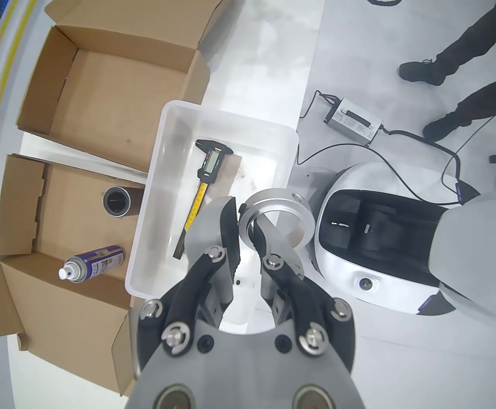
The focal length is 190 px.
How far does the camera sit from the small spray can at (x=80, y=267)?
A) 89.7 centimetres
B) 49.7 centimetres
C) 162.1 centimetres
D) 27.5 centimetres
D
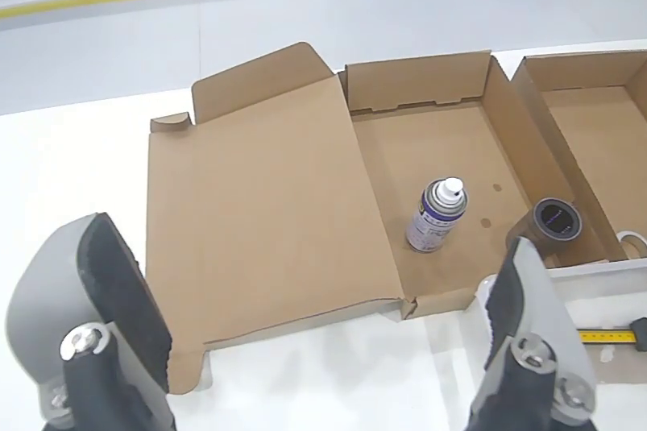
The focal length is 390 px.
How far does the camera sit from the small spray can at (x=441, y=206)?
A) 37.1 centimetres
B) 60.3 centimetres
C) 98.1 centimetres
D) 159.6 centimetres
A
